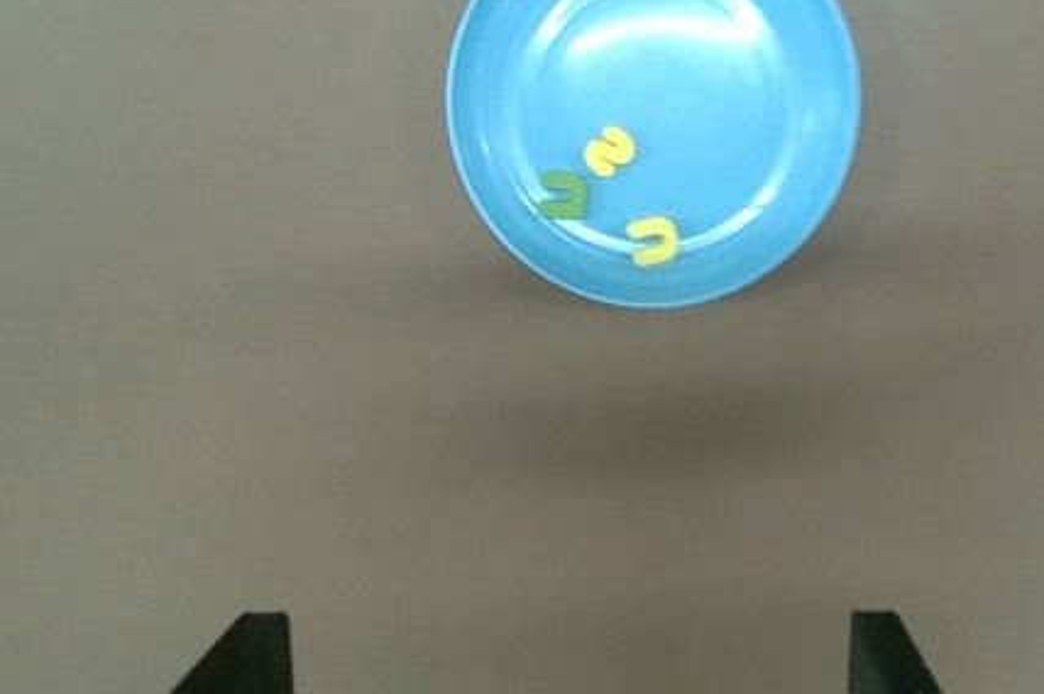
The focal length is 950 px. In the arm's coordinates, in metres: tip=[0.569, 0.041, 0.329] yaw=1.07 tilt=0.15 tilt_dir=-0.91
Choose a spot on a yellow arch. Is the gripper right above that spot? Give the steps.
Yellow arch: pixel (658, 250)
Going straight down, the gripper lands at: (652, 251)
Error right in the image ~ 0.003 m
Error up in the image ~ 0.001 m
Image right, in the arm's axes = (cos(yaw), sin(yaw)) = (cos(1.07), sin(1.07)) = (0.480, 0.877)
Image up, in the arm's axes = (-sin(yaw), cos(yaw)) = (-0.877, 0.480)
Move = error right * image right + error up * image up = 0.003 * (0.480, 0.877) + 0.001 * (-0.877, 0.480) = (0.001, 0.003) m
Goal = tip + move = (0.569, 0.041) + (0.001, 0.003) = (0.570, 0.044) m
Length of the move = sqrt(0.001**2 + 0.003**2) = 0.003 m
Lined up (within 0.02 m)? 0.003 < 0.02, so yes
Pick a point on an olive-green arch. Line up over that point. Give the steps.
Olive-green arch: pixel (568, 196)
Going straight down, the gripper lands at: (652, 251)
Error right in the image ~ -0.042 m
Error up in the image ~ 0.028 m
Image right, in the arm's axes = (cos(yaw), sin(yaw)) = (cos(1.07), sin(1.07)) = (0.480, 0.877)
Image up, in the arm's axes = (-sin(yaw), cos(yaw)) = (-0.877, 0.480)
Move = error right * image right + error up * image up = -0.042 * (0.480, 0.877) + 0.028 * (-0.877, 0.480) = (-0.045, -0.023) m
Goal = tip + move = (0.569, 0.041) + (-0.045, -0.023) = (0.524, 0.018) m
Length of the move = sqrt((-0.045)**2 + (-0.023)**2) = 0.051 m
Lined up already (within 0.02 m)? 0.051 >= 0.02, so no
